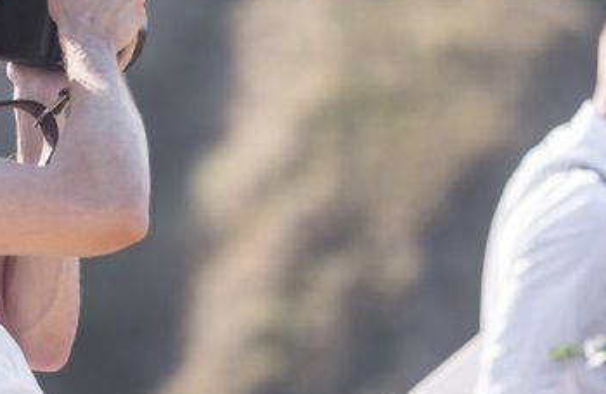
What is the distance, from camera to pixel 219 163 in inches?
1083

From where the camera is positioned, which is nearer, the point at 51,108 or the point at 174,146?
the point at 51,108

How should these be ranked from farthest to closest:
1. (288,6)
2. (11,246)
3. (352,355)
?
1. (288,6)
2. (352,355)
3. (11,246)

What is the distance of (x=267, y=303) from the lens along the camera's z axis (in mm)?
25545

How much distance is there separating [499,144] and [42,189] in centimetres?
2387

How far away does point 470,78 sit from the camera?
27.4 metres

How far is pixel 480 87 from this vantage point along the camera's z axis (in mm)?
27117

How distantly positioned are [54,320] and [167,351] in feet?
76.4

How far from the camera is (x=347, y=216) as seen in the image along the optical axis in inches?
1024

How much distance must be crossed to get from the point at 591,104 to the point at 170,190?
75.6 ft

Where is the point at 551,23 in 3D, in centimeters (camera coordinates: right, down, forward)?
(331, -231, 2805)

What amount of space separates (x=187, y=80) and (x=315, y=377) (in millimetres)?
5675

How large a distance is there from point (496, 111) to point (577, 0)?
9.08 feet

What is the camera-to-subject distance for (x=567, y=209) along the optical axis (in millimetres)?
4128

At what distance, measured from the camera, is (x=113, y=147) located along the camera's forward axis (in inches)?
108

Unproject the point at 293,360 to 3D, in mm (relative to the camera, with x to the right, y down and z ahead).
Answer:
(-114, 1949, 25064)

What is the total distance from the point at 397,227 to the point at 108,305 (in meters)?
3.78

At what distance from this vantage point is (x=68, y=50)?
289cm

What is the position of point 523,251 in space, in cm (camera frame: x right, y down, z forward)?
(43, 11, 413)

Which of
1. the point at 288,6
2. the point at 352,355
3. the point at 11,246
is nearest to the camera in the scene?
the point at 11,246

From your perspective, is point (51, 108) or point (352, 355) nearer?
point (51, 108)

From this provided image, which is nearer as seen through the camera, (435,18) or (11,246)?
(11,246)

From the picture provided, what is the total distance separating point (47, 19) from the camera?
3021 mm
